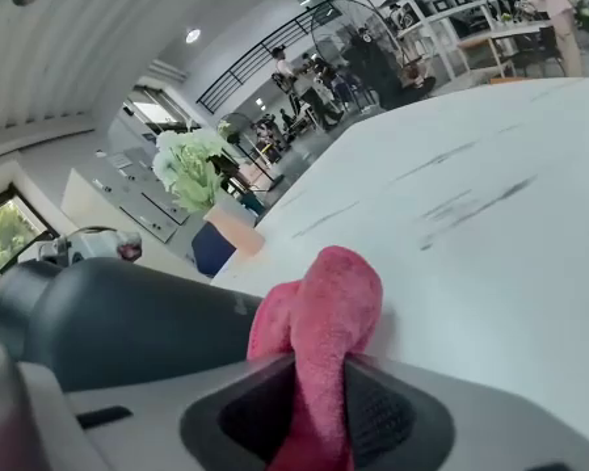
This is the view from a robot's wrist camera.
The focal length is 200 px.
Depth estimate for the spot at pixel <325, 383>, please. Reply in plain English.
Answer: 3.0 in, roughly.
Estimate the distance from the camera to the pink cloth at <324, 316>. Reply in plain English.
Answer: It's 3.5 in away.
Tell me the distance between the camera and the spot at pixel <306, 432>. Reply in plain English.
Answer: Around 2.9 in.
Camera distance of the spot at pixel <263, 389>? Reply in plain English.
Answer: I'd say 2.9 in.
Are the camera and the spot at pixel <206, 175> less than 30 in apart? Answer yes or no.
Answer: yes
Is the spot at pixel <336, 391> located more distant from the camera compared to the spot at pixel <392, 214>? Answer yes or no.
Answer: no
